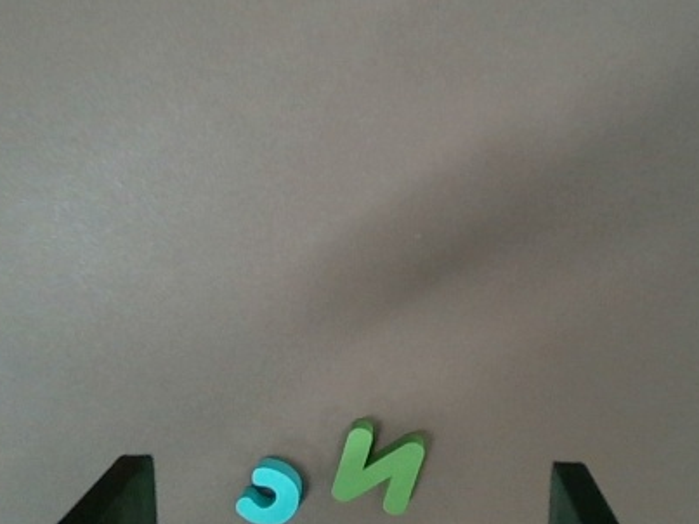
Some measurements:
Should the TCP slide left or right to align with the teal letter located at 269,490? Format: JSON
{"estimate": "left"}
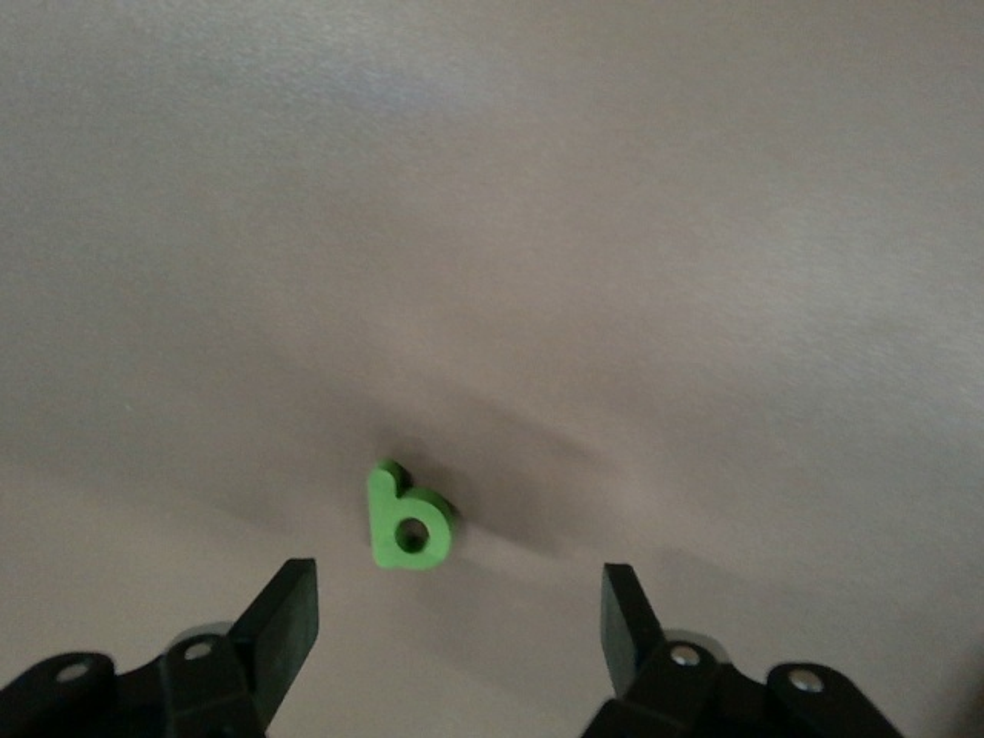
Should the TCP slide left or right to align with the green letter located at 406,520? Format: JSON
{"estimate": "left"}
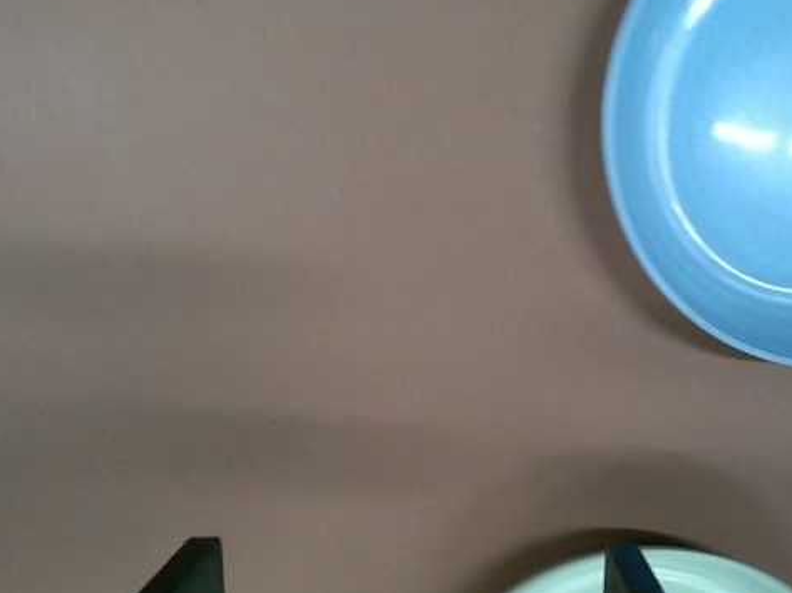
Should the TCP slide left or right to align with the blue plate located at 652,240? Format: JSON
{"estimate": "right"}
